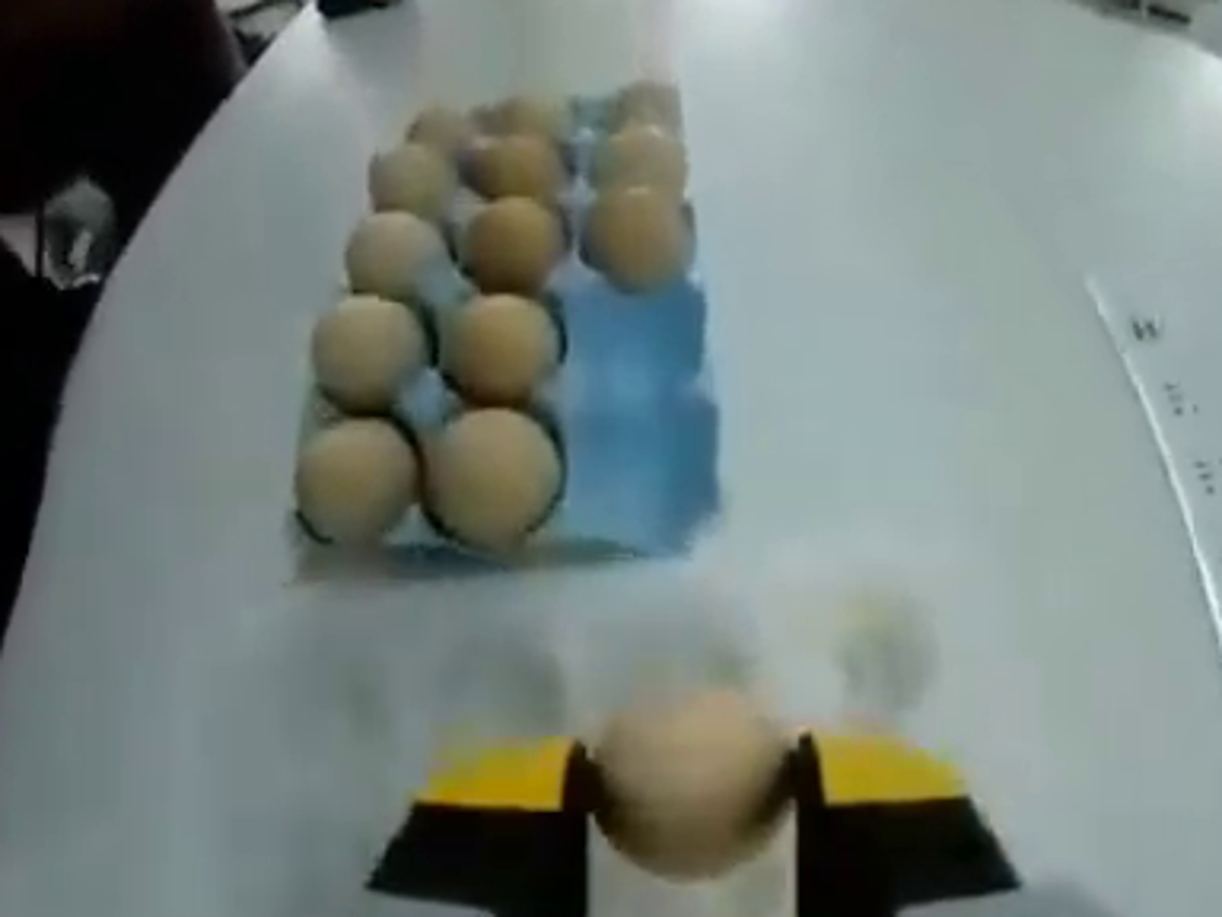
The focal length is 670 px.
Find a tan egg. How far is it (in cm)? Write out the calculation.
Pixel: (498, 469)
Edges: (494, 409), (494, 549)
Size in the image = 549 - 409 = 140 px
Physical size: about 4.1 cm
Depth = focal length * physical size / size in the image = 670 * 4.1 / 140 = 19.6 cm
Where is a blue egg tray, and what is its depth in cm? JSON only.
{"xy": [631, 412], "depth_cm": 21.9}
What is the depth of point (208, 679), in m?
0.178
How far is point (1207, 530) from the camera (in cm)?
22.8
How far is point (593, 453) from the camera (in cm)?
20.8
